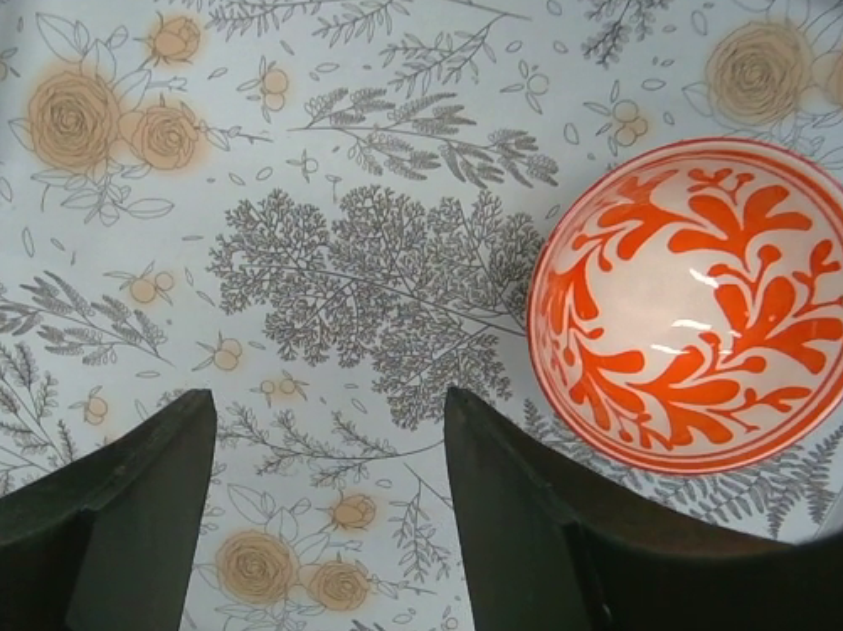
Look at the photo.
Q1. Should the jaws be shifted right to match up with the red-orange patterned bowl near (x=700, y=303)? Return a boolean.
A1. true

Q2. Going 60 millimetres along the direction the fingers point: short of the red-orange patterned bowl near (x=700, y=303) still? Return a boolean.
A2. true

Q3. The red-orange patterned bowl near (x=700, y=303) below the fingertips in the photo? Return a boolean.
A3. false

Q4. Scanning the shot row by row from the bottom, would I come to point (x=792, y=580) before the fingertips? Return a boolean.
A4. true

